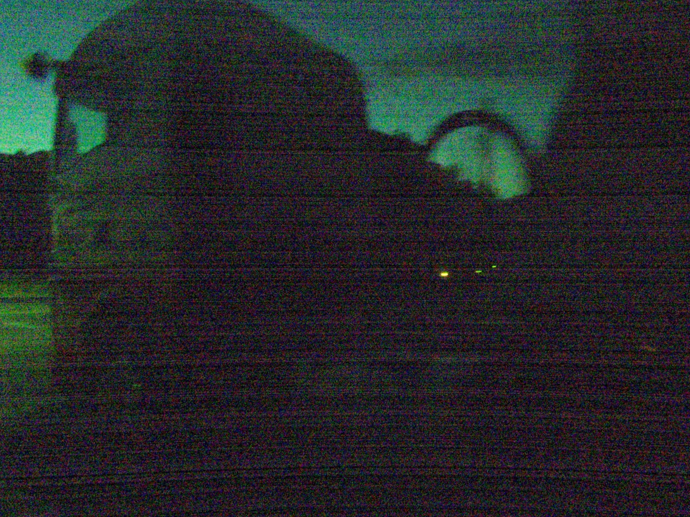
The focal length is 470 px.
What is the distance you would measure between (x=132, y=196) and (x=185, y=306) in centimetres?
105

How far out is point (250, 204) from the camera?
3.13 m

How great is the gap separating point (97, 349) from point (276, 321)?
1755mm

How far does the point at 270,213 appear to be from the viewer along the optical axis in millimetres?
3124

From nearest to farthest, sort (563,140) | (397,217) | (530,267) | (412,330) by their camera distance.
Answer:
(563,140) < (530,267) < (412,330) < (397,217)

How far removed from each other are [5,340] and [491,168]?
11545 millimetres

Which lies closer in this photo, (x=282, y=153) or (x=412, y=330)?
(x=282, y=153)

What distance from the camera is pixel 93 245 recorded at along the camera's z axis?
4150 mm

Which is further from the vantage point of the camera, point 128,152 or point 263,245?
point 128,152

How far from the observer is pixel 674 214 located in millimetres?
2139

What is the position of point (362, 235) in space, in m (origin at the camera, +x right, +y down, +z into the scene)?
(0.15, -0.19, 4.01)

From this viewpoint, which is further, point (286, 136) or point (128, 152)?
point (128, 152)

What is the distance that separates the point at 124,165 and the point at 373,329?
228 centimetres

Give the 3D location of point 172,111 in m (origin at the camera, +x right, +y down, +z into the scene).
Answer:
(-1.24, -1.03, 3.53)

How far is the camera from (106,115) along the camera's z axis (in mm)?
3967

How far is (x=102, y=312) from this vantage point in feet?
13.1

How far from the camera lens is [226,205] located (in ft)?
10.2

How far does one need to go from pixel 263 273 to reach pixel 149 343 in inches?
43.8

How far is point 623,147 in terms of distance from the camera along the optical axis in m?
2.22

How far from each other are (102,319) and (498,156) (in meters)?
3.31

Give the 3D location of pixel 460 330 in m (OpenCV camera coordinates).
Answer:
(0.95, 0.57, 3.75)

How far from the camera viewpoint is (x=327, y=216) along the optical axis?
152 inches

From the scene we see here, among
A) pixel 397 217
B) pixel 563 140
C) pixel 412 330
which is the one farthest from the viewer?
pixel 397 217
